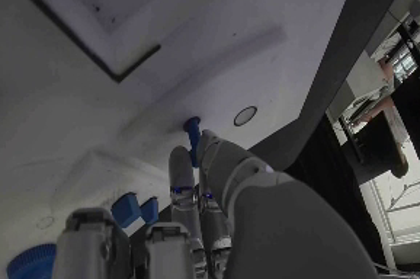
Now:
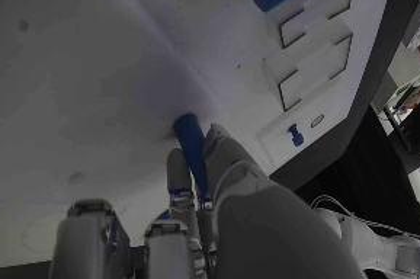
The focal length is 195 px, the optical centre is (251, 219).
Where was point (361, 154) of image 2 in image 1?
[312, 163]
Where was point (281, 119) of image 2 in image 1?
[162, 109]
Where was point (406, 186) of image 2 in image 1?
[357, 197]
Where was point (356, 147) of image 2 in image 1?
[308, 155]
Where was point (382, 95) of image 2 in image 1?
[339, 104]
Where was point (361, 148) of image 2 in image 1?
[312, 157]
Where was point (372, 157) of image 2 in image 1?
[324, 167]
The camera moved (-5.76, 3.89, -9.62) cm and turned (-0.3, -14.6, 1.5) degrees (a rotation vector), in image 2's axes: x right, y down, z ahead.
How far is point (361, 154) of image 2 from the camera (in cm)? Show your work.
Match in image 1: (312, 163)
Lens distortion: too large to triangulate
Estimated depth ≈ 128.2 cm
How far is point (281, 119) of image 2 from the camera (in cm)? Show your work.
Match in image 1: (162, 109)
Lens distortion: too large to triangulate
Estimated depth ≈ 20.1 cm
